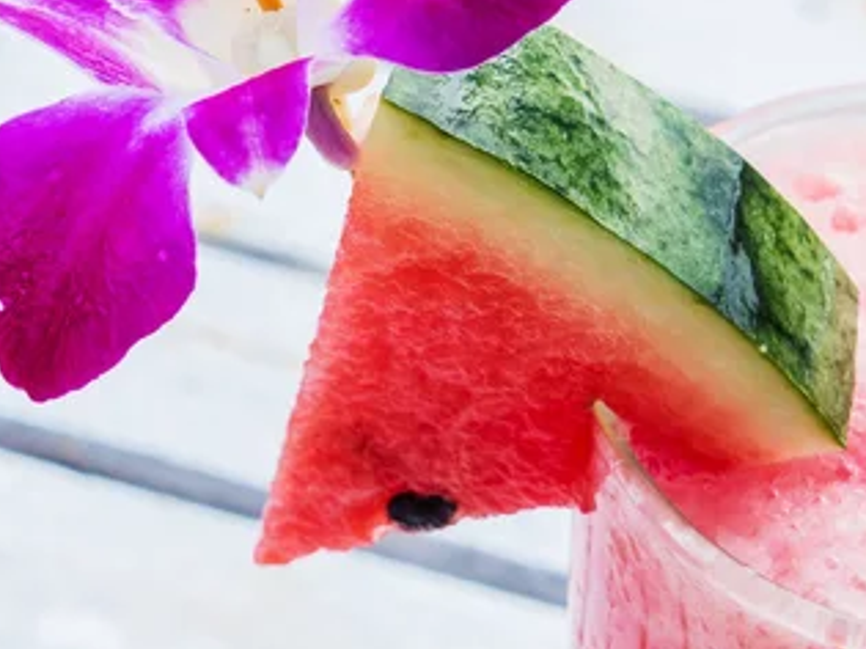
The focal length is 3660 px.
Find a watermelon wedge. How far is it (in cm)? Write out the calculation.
Location: (551, 303)
Endpoints: (298, 402), (798, 221)
Span in the image = √((798 − 298)² + (402 − 221)²) = 532 px
Actual span ≈ 5.4 cm
Distance = focal length × actual span / span in the image = 3660 × 5.4 / 532 = 37.2 cm
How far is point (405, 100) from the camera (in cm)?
35.9
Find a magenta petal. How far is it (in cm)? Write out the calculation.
Location: (81, 237)
Endpoints: (37, 400), (122, 92)
Span in the image = √((122 − 37)² + (400 − 92)²) = 320 px
Actual span ≈ 3.2 cm
Distance = focal length × actual span / span in the image = 3660 × 3.2 / 320 = 36.6 cm
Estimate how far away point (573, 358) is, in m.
0.380
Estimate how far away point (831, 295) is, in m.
0.384
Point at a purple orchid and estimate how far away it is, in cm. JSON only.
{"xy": [251, 28], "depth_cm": 38.7}
